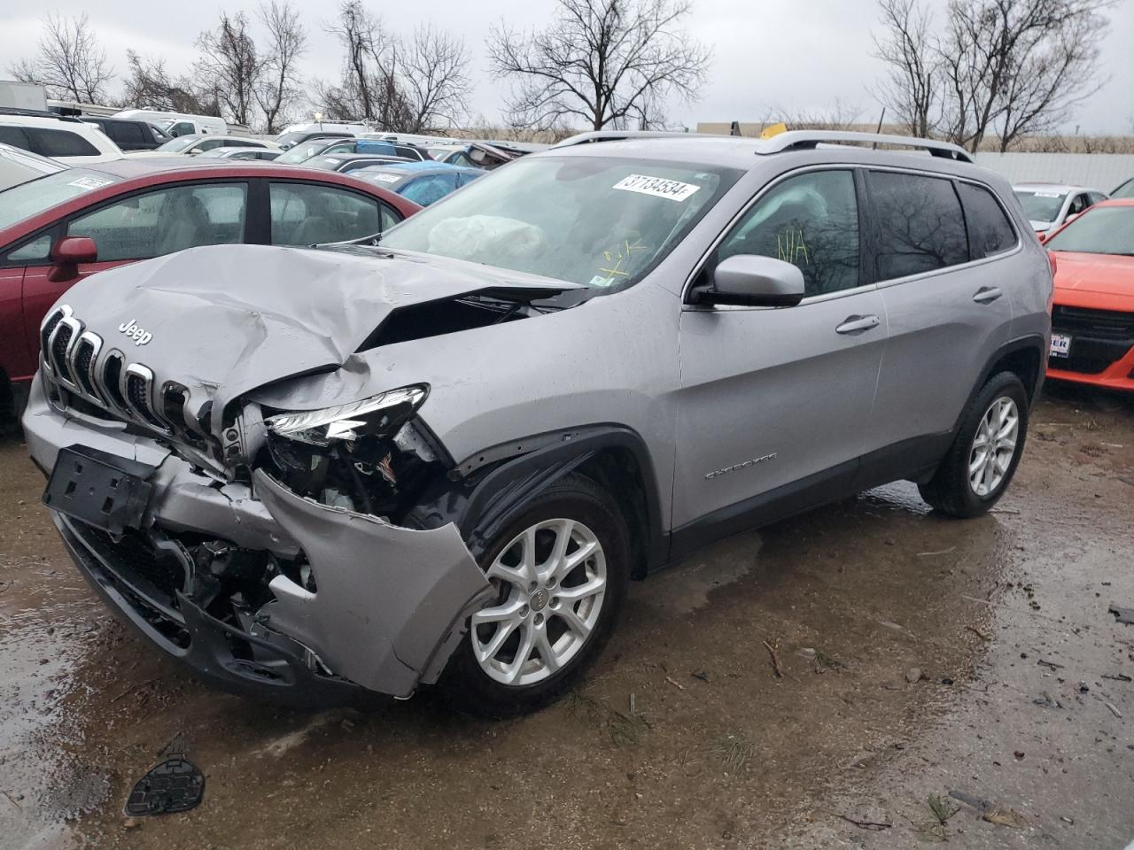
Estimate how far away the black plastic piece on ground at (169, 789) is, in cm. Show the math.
Opposite edges: (130, 792), (204, 792)
True size ≈ 20.3 cm
Size in pixels = 204 − 130 = 74 px
Focal length ≈ 930 px
Depth = focal length × true size / size in pixels = 930 × 20.3 / 74 = 255.1 cm
